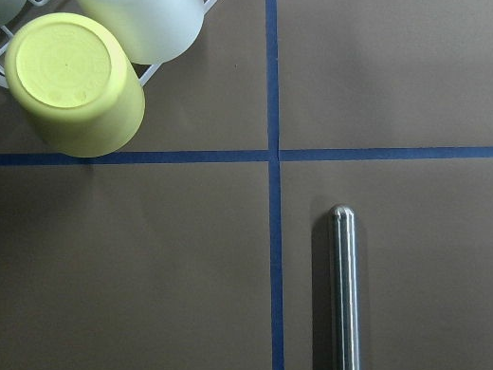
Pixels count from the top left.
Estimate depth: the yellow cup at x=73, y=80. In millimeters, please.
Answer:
220 millimeters
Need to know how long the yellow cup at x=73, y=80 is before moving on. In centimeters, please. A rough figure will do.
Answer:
9 centimeters
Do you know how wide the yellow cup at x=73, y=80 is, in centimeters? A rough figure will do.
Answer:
6 centimeters
